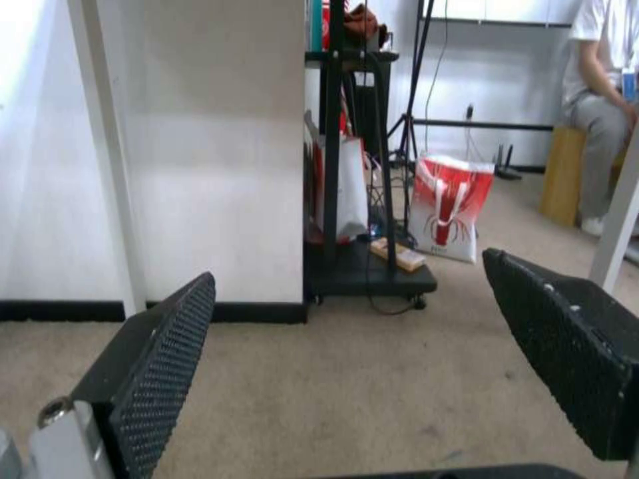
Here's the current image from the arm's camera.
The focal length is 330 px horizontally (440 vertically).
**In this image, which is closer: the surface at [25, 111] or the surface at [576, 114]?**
the surface at [25, 111]

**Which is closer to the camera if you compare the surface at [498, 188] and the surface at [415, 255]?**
the surface at [415, 255]

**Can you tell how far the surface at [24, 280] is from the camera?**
33.5 inches

